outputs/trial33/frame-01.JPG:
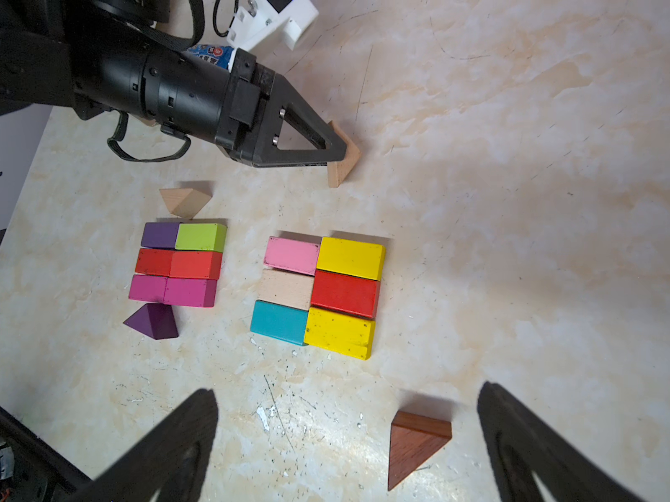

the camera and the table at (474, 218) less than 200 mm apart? No
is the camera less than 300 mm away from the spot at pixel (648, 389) Yes
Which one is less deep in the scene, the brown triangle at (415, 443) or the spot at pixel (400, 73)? The brown triangle at (415, 443), I think.
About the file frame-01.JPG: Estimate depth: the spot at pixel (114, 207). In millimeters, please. Roughly 428 mm from the viewpoint.
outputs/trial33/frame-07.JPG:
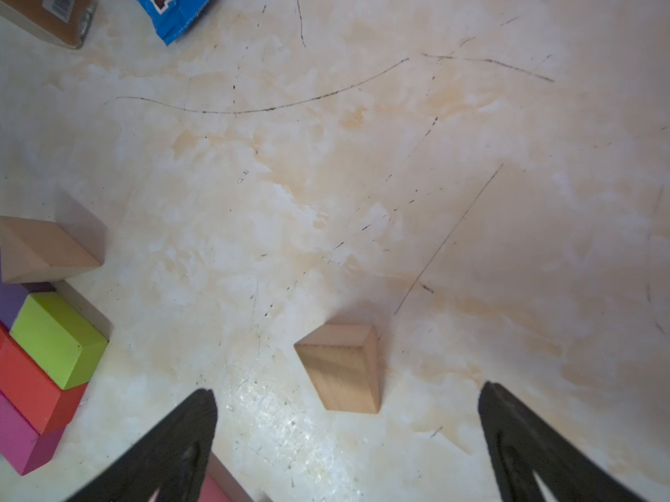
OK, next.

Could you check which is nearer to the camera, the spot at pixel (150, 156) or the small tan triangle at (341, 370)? Going with the small tan triangle at (341, 370).
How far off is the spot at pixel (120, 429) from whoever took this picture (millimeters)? About 190 mm from the camera.
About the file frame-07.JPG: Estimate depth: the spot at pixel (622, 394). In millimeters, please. Close to 122 mm.
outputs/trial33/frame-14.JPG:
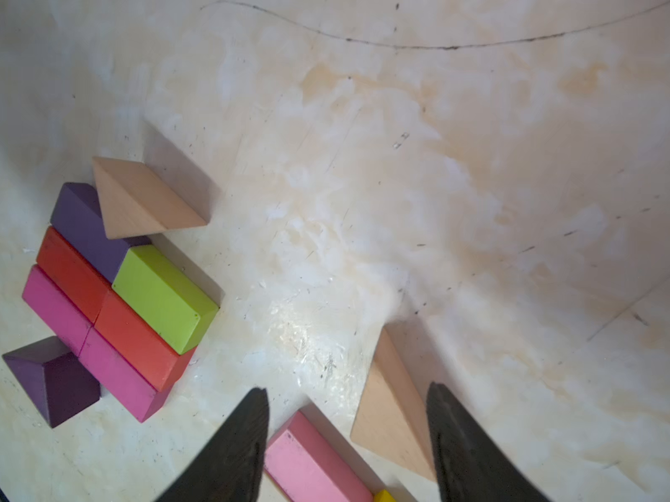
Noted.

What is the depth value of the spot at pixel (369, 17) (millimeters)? Somewhere near 129 mm.
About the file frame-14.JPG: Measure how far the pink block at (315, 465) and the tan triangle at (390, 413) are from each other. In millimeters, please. roughly 55 mm
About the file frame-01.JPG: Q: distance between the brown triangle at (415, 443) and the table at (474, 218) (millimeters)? Looks like 174 mm.
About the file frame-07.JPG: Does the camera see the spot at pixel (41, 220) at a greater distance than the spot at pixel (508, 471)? Yes
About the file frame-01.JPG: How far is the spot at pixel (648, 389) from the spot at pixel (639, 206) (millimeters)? Roughly 121 mm.
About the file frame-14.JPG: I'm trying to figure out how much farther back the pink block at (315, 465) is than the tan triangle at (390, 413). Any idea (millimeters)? 21 mm, approximately.
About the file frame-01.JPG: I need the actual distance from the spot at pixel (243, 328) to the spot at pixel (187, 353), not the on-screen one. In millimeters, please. My estimate is 79 mm.
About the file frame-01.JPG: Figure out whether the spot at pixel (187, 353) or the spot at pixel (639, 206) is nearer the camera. The spot at pixel (639, 206) is nearer the lens.
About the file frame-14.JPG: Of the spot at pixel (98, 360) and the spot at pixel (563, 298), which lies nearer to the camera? The spot at pixel (563, 298), I think.
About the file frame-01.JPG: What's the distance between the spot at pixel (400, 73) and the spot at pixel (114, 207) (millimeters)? Close to 433 mm.
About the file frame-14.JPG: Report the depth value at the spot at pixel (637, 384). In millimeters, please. The spot at pixel (637, 384) sits about 118 mm away.
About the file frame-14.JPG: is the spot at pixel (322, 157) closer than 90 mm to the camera No
